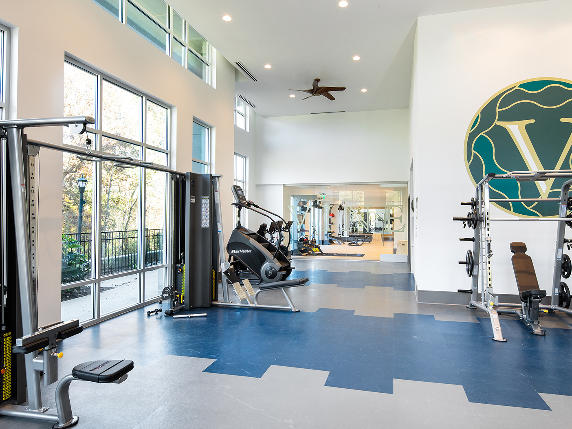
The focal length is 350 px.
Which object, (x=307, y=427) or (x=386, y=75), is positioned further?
(x=386, y=75)

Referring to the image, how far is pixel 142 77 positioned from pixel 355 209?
23.7ft

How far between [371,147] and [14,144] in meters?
8.83

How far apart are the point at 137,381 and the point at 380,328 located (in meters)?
2.56

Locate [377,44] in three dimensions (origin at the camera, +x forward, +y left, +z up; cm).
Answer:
(619, -165, 307)

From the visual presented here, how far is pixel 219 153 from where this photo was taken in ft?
25.0

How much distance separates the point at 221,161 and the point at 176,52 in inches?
89.2

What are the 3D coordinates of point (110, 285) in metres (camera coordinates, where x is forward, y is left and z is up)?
(4.82, 2.33, -0.95)

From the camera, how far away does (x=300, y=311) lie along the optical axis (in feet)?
16.0

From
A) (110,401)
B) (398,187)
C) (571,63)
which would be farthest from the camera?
(398,187)

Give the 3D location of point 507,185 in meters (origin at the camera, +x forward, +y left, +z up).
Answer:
(4.98, -3.31, 0.44)

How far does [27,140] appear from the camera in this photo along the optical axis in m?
2.54

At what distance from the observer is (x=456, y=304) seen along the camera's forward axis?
5.13m

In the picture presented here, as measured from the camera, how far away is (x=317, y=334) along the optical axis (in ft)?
12.7

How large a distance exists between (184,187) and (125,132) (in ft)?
3.67

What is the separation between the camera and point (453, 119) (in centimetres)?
520

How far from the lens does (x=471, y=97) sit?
16.8ft

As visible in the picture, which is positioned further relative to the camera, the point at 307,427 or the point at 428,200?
the point at 428,200

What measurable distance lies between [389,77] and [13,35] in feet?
21.7

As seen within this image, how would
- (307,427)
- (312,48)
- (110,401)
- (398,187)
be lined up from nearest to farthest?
1. (307,427)
2. (110,401)
3. (312,48)
4. (398,187)

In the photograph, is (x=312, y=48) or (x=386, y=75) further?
(x=386, y=75)

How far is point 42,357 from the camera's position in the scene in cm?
230

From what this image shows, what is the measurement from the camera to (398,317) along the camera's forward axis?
4.45m
